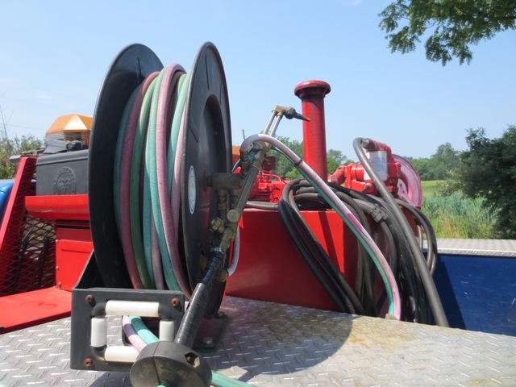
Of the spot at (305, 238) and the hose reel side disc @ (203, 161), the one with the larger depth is the spot at (305, 238).
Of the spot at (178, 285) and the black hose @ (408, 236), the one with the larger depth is the black hose @ (408, 236).
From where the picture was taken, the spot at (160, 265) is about 86.0 cm away.
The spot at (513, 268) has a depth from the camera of 142.1 cm.
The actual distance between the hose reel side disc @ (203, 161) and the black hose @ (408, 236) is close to 56.6 cm.
